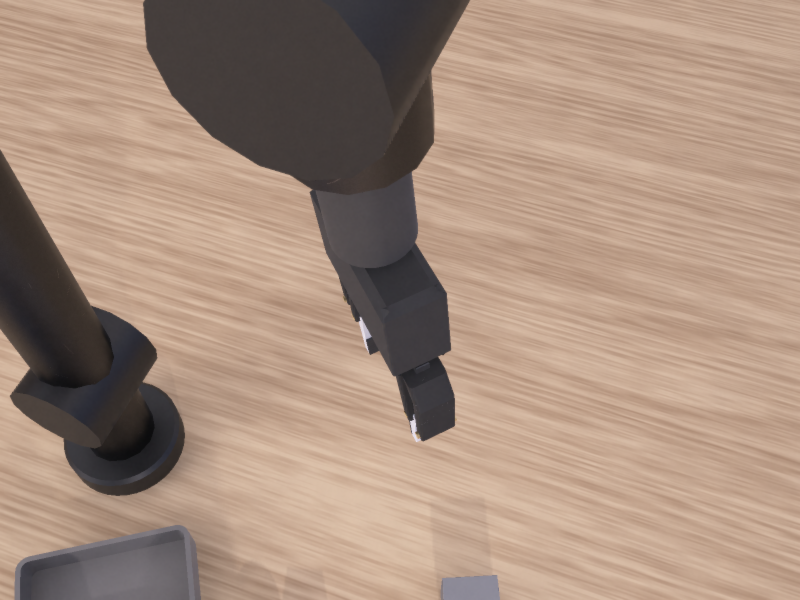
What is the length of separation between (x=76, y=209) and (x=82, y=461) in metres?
0.373

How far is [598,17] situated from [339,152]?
112.5 cm

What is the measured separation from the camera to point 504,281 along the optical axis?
103.9 centimetres

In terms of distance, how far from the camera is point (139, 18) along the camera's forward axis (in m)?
1.314

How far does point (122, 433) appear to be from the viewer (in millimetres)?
838

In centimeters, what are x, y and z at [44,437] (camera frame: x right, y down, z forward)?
(-38.3, 14.8, 92.9)

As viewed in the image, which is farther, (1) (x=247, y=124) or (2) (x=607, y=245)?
(2) (x=607, y=245)

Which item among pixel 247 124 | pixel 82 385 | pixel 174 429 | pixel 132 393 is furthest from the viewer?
pixel 174 429

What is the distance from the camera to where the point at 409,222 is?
1.320ft

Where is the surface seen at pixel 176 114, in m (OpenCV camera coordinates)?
(-0.311, -0.258, 1.199)

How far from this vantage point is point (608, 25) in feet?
4.257

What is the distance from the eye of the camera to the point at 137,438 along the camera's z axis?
86.3cm

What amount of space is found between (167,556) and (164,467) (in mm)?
89

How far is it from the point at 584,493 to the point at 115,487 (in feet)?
1.566

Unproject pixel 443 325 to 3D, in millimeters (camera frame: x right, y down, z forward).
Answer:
(22, 13, 431)

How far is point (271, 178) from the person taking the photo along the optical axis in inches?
44.59

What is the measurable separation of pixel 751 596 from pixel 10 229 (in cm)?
73.2

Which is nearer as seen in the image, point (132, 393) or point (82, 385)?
point (82, 385)

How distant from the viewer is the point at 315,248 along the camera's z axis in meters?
1.068

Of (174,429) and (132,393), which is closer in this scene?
(132,393)

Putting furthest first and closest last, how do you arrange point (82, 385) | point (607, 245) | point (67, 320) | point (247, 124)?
point (607, 245), point (82, 385), point (67, 320), point (247, 124)

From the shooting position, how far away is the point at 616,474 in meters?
0.902

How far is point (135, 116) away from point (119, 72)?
9.7cm
